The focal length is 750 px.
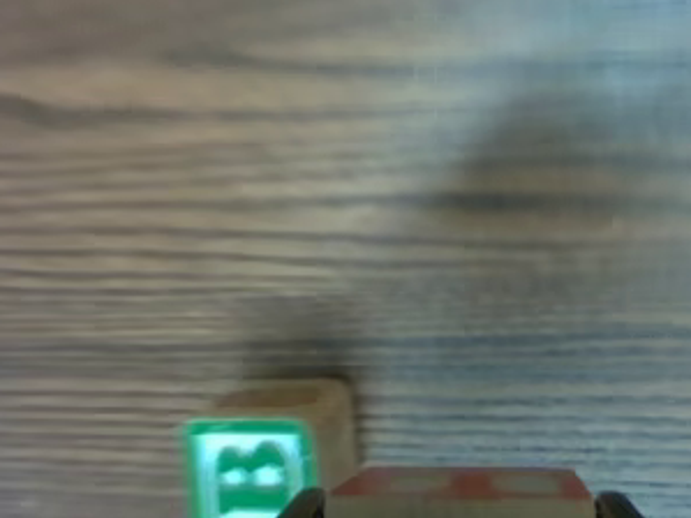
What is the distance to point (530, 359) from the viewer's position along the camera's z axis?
175 millimetres

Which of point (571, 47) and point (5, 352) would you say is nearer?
point (571, 47)

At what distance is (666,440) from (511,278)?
5.3cm

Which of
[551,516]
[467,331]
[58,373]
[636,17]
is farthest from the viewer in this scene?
[58,373]

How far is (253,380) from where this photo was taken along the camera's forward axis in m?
0.197

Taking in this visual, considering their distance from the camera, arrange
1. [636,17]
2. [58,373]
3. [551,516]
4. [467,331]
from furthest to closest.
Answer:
[58,373] → [467,331] → [636,17] → [551,516]

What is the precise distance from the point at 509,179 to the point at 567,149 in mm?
15

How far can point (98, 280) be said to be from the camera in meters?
0.206

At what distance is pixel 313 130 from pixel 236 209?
2.8 cm

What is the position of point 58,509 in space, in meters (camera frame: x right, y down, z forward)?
(-0.078, 0.069, 0.220)

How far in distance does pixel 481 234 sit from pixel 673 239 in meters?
0.044

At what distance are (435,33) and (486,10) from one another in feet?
0.042

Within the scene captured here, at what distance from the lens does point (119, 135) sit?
0.652 ft

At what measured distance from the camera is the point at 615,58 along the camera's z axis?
161 millimetres

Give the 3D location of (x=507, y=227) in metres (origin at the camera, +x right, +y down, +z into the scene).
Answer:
(0.038, -0.007, 0.173)

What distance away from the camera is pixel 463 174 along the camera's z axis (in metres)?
0.174

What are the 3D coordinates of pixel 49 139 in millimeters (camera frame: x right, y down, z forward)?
(-74, -31, 205)

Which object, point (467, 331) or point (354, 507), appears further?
point (467, 331)

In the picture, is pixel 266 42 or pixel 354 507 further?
pixel 266 42

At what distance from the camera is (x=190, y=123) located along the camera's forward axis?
0.192m

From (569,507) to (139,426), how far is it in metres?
0.152

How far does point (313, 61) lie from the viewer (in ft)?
0.595

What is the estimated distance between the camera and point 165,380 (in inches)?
8.06
